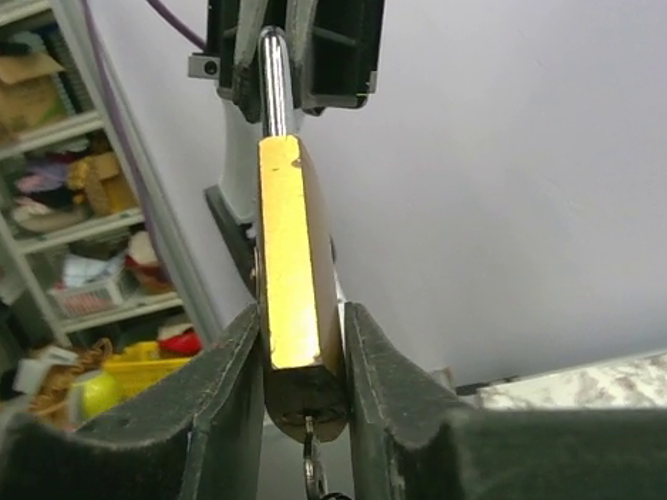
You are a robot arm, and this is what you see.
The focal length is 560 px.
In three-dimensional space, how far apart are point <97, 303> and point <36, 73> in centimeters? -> ~92 centimetres
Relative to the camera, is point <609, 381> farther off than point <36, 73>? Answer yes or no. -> no
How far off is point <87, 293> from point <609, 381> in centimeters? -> ~205 centimetres
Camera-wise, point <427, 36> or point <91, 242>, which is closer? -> point <427, 36>
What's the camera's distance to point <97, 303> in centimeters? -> ~229 centimetres
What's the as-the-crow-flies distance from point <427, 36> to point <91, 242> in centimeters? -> ~204 centimetres
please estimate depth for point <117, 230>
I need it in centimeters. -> ~227 centimetres
